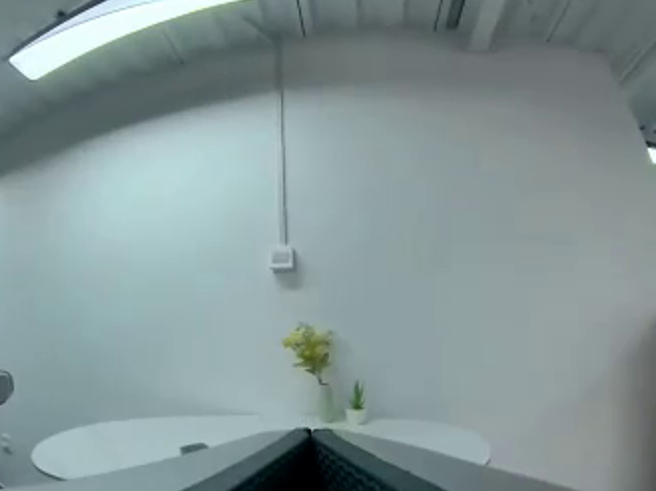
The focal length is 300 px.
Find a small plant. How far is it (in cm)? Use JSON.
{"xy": [312, 346], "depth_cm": 96.3}
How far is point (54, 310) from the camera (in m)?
1.29
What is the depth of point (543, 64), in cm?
123.6
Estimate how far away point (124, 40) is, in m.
1.26
